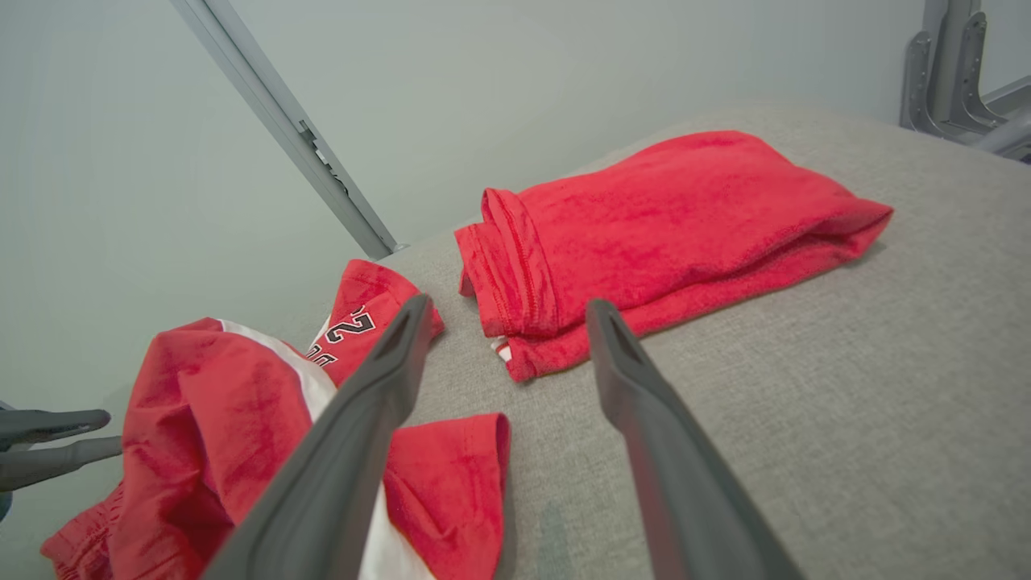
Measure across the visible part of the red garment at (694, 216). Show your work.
Real size ≈ 19.7 cm
Edges: (477, 297), (815, 172)
Size in pixels = √((815 - 477)² + (297 - 172)²) = 360 px
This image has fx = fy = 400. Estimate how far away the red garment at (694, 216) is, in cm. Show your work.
Depth = focal length · real size / size in pixels = 400 · 19.7 / 360 = 21.9 cm
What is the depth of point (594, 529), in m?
0.152
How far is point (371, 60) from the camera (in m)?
0.579
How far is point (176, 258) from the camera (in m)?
0.721
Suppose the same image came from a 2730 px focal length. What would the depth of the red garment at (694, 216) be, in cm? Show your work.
Depth = focal length · real size / size in pixels = 2730 · 19.7 / 360 = 149.4 cm
